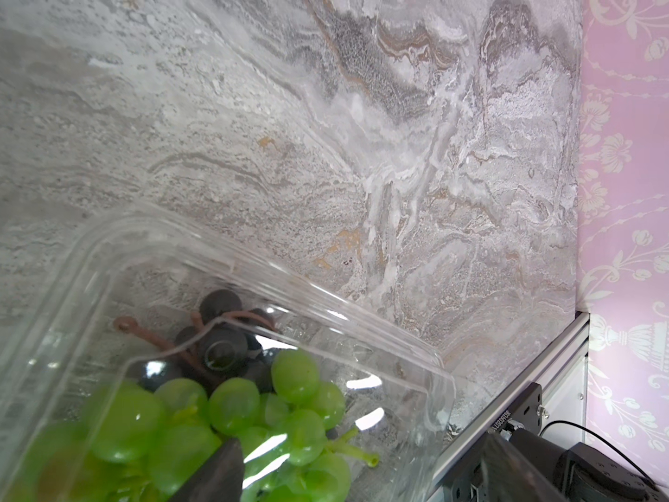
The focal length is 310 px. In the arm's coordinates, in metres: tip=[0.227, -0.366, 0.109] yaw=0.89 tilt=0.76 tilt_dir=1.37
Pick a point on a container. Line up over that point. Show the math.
Container: at (97, 349)
Going straight down, the gripper lands at: (248, 353)
Error right in the picture ≈ -0.061 m
Error up in the picture ≈ 0.018 m
Picture right, in the arm's axes = (cos(yaw), sin(yaw)) = (cos(0.89), sin(0.89)) = (0.629, 0.777)
Picture up, in the arm's axes = (-sin(yaw), cos(yaw)) = (-0.777, 0.629)
Move = error right × picture right + error up × picture up = -0.061 × (0.629, 0.777) + 0.018 × (-0.777, 0.629) = (-0.052, -0.036) m
New position = tip + move = (0.227, -0.366) + (-0.052, -0.036) = (0.175, -0.402) m
Length of the move = √((-0.052)² + (-0.036)²) = 0.063 m
Lined up already (within 0.02 m)? 0.063 ≥ 0.02, so no
